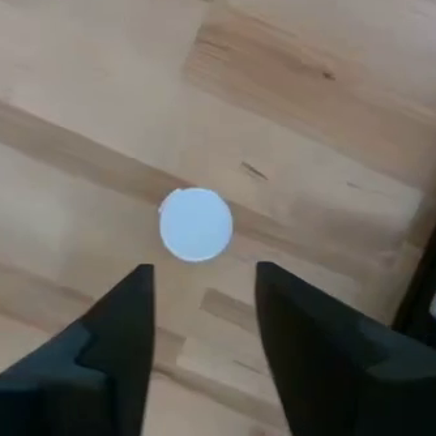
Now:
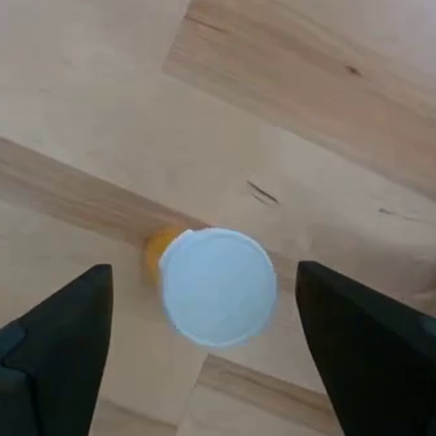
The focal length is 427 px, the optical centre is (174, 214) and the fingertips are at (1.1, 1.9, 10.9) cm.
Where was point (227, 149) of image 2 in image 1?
[228, 138]
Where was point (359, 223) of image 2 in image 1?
[332, 195]
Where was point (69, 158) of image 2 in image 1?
[110, 143]
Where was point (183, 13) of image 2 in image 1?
[194, 36]
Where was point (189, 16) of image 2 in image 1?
[199, 38]
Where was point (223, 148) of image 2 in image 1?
[225, 137]
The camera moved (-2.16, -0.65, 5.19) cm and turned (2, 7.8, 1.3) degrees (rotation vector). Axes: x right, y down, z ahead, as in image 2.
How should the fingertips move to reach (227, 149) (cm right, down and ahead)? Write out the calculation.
Match in image 1: (228, 138)
Lens distortion: small
Corrected for the turn = (228, 138) rotated by (-2, -7.8, -1.3) degrees = (168, 153)
Shift in x = 168 − 227 = -59 px
Pixels from centre = 168 − 174 = -6 px
Depth = (focal length × move right − pixels from centre × move ahead) ÷ shift = (427 × (-2.16) − (-6) × 5.19) ÷ (-59) = (-922.32 − (-31.14)) ÷ (-59) = -891.18 ÷ (-59) = 15.1 cm
Right of the camera = (x − centre x) × depth ÷ focal length = (227 − 174) × 15.1 ÷ 427 = 1.9 cm
Down from the camera = (y − centre y) × depth ÷ focal length = (149 − 214) × 15.1 ÷ 427 = -2.3 cm
From the fingertips = (right, down, depth) − fingertips = (1.9, -2.3, 15.1) − (1.1, 1.9, 10.9) = (0.8, -4.2, 4.2) cm
Between the fingers? no
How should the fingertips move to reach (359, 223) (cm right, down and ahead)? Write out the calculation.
Match in image 1: (332, 195)
Lens distortion: small
Corrected for the turn = (332, 195) rotated by (-2, -7.8, -1.3) degrees = (268, 208)
Shift in x = 268 − 359 = -91 px
Pixels from centre = 268 − 174 = 94 px
Depth = (focal length × move right − pixels from centre × move ahead) ÷ shift = (427 × (-2.16) − 94 × 5.19) ÷ (-91) = (-922.32 − 487.86) ÷ (-91) = -1410.18 ÷ (-91) = 15.5 cm
Right of the camera = (x − centre x) × depth ÷ focal length = (359 − 174) × 15.5 ÷ 427 = 6.7 cm
Down from the camera = (y − centre y) × depth ÷ focal length = (223 − 214) × 15.5 ÷ 427 = 0.3 cm
From the fingertips = (right, down, depth) − fingertips = (6.7, 0.3, 15.5) − (1.1, 1.9, 10.9) = (5.6, -1.6, 4.6) cm
Between the fingers? no
